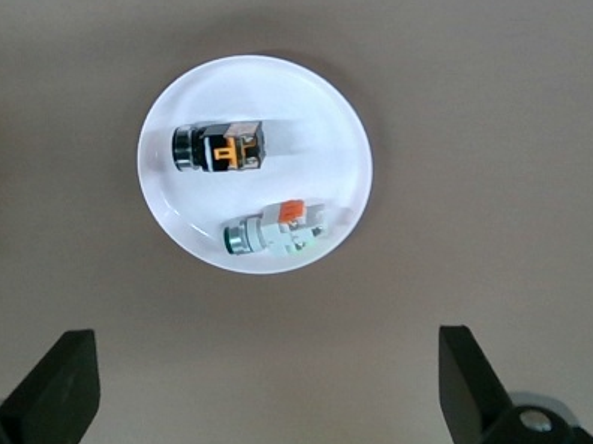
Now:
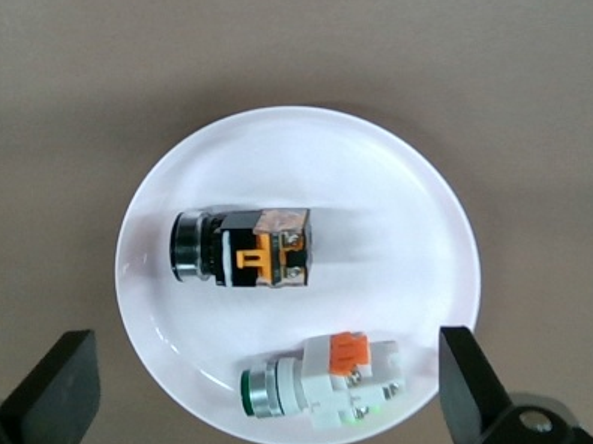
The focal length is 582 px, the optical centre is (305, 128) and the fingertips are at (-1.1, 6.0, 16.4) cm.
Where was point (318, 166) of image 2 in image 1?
[267, 93]
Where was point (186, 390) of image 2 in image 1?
[190, 242]
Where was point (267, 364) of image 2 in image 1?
[240, 222]
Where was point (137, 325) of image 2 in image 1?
[154, 202]
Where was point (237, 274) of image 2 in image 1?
[215, 163]
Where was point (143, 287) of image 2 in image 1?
[156, 178]
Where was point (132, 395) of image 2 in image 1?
[156, 248]
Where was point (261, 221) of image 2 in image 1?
[229, 129]
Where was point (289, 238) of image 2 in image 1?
[247, 139]
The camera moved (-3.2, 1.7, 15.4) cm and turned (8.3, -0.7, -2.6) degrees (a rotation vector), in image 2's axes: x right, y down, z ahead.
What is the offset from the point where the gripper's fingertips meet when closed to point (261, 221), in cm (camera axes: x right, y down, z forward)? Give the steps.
Match in image 1: (229, 129)
Lens distortion: small
With the camera's turn undone = (229, 129) rotated by (-8.3, 0.7, 2.6) degrees = (234, 210)
Disparity in x = 234 − 261 = -27 px
Pixels from centre = 234 − 305 = -71 px
Depth = (focal length × move right − pixels from centre × move ahead) / disparity = (582 × (-3.2) − (-71) × 15.4) / (-27) = (-1862.4 − (-1093.4)) / (-27) = -769 / (-27) = 28.5 cm
Right of the camera = (x − centre x) × depth / focal length = (261 − 305) × 28.5 / 582 = -2.2 cm
Down from the camera = (y − centre y) × depth / focal length = (221 − 128) × 28.5 / 582 = 4.6 cm
Offset = (right, down, depth) − fingertips = (-2.2, 4.6, 28.5) − (-1.1, 6.0, 16.4) = (-1.1, -1.4, 12.1) cm
Would the fingertips close on that exact spot? no
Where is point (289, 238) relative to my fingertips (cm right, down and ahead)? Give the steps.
Match in image 1: (247, 139)
Lens distortion: small
With the camera's turn undone = (247, 139) rotated by (-8.3, 0.7, 2.6) degrees = (251, 222)
Disparity in x = 251 − 289 = -38 px
Pixels from centre = 251 − 305 = -54 px
Depth = (focal length × move right − pixels from centre × move ahead) / disparity = (582 × (-3.2) − (-54) × 15.4) / (-38) = (-1862.4 − (-831.6)) / (-38) = -1030.8 / (-38) = 27.1 cm
Right of the camera = (x − centre x) × depth / focal length = (289 − 305) × 27.1 / 582 = -0.7 cm
Down from the camera = (y − centre y) × depth / focal length = (238 − 128) × 27.1 / 582 = 5.1 cm
Offset = (right, down, depth) − fingertips = (-0.7, 5.1, 27.1) − (-1.1, 6.0, 16.4) = (0.4, -0.9, 10.7) cm
Would the fingertips close on that exact spot? no
